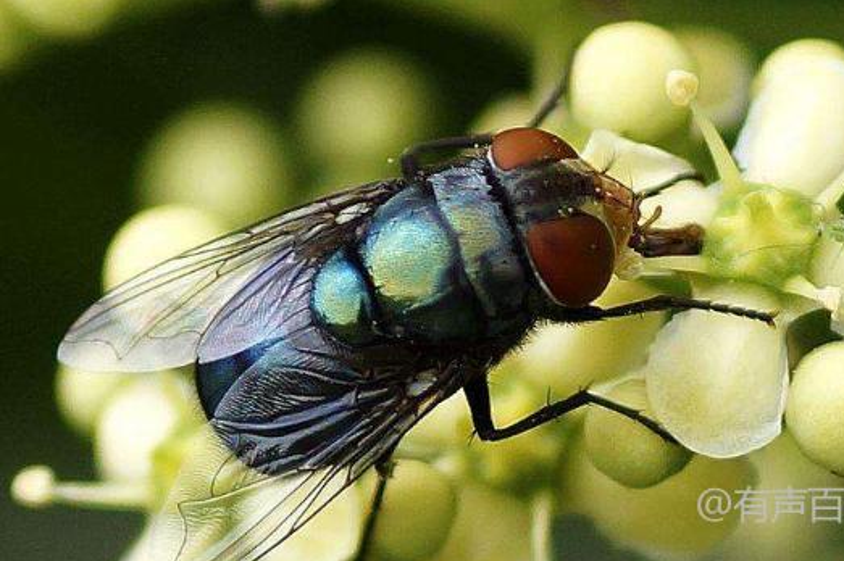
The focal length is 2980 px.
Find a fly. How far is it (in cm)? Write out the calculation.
Position in the image: (368, 326)
Edge pixels: (170, 510), (630, 191)
Apparent size = sqrt((630 - 170)**2 + (510 - 191)**2) = 560 px
True size ~ 1.2 cm
Distance = focal length * true size / apparent size = 2980 * 1.2 / 560 = 6.4 cm
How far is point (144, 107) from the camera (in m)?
0.079
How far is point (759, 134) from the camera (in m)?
0.063
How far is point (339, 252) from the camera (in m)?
0.063
